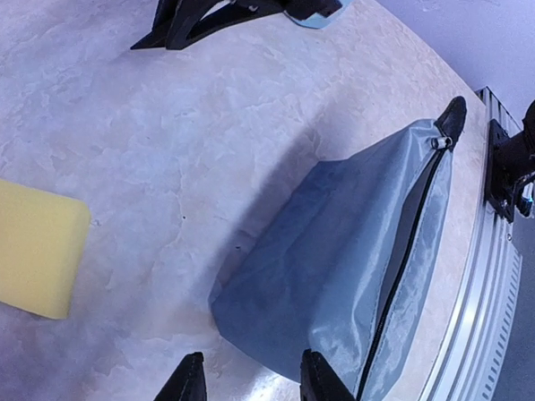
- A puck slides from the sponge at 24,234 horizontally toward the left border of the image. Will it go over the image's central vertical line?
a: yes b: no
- b
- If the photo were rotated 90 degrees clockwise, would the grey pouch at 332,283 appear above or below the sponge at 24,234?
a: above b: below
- b
